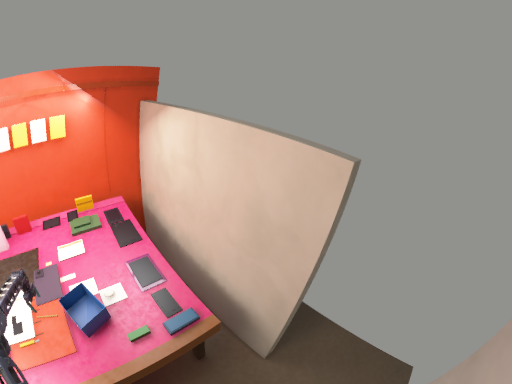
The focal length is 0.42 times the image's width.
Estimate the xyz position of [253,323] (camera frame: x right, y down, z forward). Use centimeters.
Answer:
(-2.0, 104.9, 148.6)

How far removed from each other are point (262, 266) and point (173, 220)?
1.132 meters

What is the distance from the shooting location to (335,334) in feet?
6.024

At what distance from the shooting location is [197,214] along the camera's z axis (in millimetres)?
1614

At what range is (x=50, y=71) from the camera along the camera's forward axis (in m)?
1.109

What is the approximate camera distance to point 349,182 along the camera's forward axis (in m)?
0.809

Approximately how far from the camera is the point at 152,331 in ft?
3.154

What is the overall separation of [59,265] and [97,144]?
1.334 m

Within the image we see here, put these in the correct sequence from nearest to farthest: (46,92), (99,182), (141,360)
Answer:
(141,360) < (46,92) < (99,182)

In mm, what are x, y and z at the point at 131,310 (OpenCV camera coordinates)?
(-781, 743, 1041)

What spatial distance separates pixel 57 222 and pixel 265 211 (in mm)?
2067

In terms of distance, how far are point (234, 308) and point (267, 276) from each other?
65.3 cm

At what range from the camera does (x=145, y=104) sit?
1.935 metres

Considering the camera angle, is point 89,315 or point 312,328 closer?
point 89,315

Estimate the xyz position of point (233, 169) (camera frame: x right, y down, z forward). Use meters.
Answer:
(-0.129, -0.129, 1.215)

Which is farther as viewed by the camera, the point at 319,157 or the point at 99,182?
the point at 99,182

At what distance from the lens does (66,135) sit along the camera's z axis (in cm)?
152.4

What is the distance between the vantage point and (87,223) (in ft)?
5.080

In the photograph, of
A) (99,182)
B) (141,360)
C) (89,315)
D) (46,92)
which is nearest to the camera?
(141,360)

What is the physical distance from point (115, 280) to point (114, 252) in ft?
0.999

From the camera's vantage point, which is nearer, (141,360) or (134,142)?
(141,360)

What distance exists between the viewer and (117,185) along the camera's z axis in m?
2.220

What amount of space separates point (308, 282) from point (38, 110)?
8.839ft
